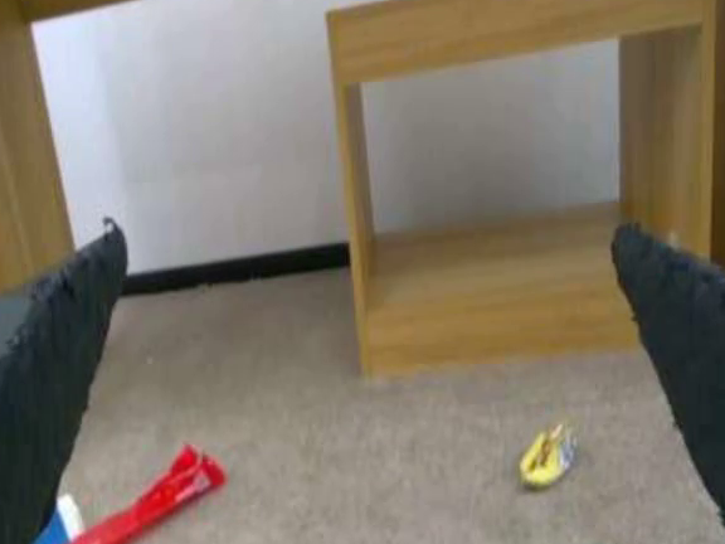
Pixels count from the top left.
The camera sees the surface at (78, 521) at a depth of 78.3 cm.
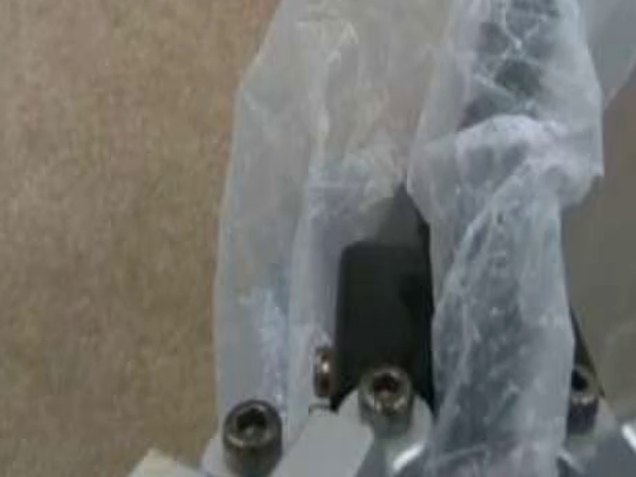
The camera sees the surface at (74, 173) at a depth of 43.6 cm.
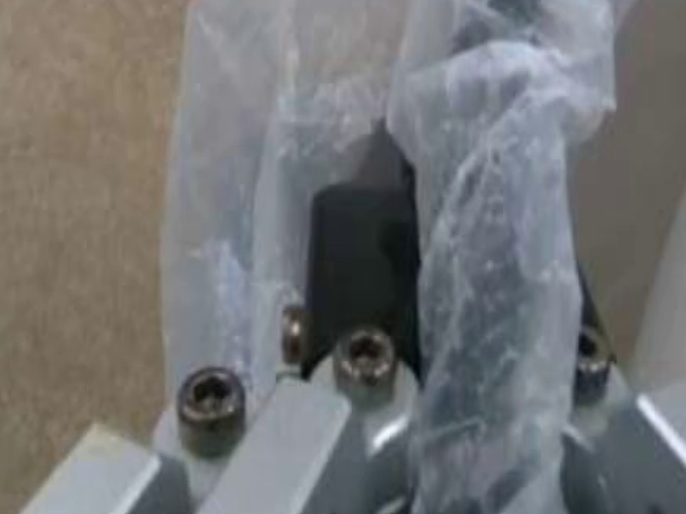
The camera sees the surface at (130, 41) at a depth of 52.9 cm.
